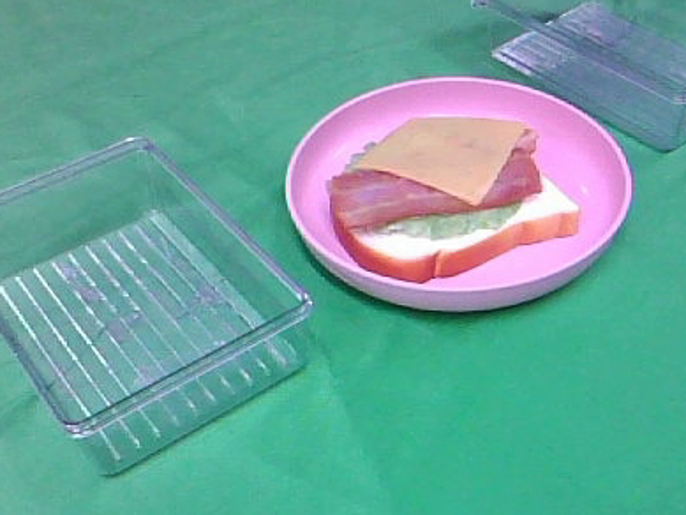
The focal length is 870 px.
Query: To hold on to the thin yellow cheese square with a single half-width crop, which side should I cut away, left or right?
Result: left
Query: For the slowest grab of the round pink plate at x=581, y=156, should the gripper parked at the left or right edge of the picture be used?
Result: left
Query: If you push the thin yellow cheese square toward the centre of the photo, on which side of it are you, right or left?
Result: right
